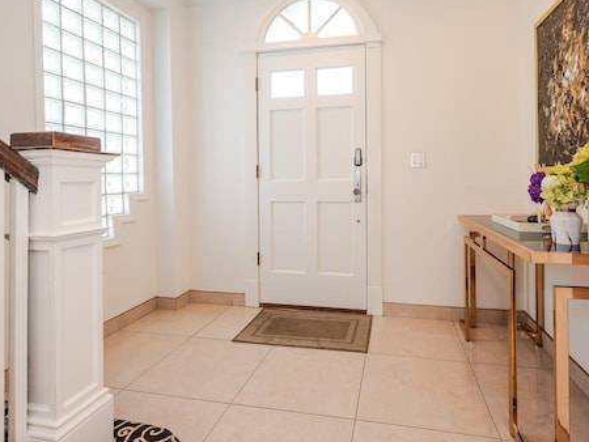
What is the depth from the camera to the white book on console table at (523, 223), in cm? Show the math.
Edges: (492, 220), (548, 223)
True size across the view ≈ 25.2 cm
Size in pixels = √((548 - 492)² + (223 - 220)²) = 56 px
Focal length ≈ 350 px
Depth = focal length · true size / size in pixels = 350 · 25.2 / 56 = 157.5 cm
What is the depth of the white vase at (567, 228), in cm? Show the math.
Edges: (567, 210), (567, 246)
True size across the view ≈ 14.0 cm
Size in pixels = 246 - 210 = 36 px
Depth = focal length · true size / size in pixels = 350 · 14.0 / 36 = 136.1 cm
